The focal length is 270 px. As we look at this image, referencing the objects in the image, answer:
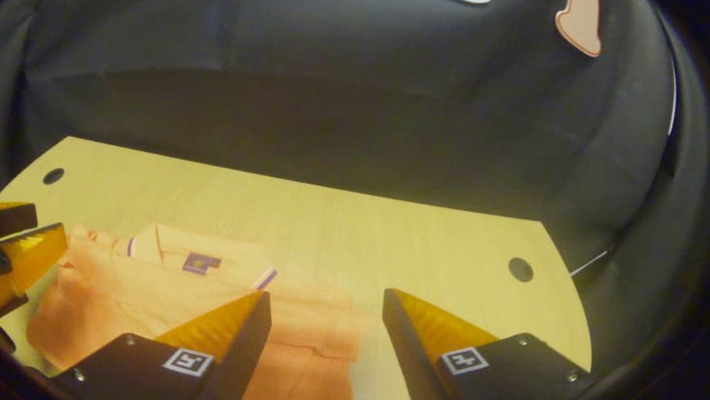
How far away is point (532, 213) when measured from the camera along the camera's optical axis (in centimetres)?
46.3

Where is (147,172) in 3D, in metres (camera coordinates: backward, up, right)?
(-0.326, 0.044, -0.333)

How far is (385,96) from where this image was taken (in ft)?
1.049

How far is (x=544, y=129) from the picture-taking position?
34.3 cm

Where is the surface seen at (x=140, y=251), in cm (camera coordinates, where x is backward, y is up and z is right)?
(-21.7, -7.2, -23.6)

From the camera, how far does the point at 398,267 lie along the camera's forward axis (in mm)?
310

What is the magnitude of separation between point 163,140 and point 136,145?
0.079 meters

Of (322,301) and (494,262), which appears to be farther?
(494,262)

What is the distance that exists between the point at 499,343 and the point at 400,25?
355mm

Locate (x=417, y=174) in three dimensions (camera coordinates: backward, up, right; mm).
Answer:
(-400, 44, 98)

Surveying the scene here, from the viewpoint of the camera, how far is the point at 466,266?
33.1cm

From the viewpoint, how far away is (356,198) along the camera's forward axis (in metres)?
0.400

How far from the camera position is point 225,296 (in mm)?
217

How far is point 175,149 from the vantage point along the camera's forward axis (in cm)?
36.4

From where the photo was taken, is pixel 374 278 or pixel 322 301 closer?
pixel 322 301

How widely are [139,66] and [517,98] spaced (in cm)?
60.2

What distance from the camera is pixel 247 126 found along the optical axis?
1.125ft

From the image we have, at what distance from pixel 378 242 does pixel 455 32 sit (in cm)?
33.2

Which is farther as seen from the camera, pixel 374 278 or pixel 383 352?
pixel 374 278

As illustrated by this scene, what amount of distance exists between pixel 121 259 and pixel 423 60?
461mm

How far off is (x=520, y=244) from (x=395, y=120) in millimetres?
324
